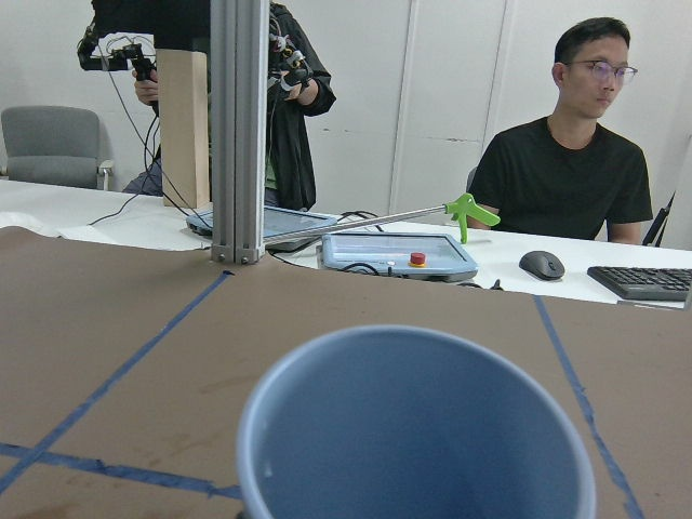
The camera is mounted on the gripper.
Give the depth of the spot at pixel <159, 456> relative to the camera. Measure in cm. 33.5 cm
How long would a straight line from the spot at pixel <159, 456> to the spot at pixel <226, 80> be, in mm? 437 mm
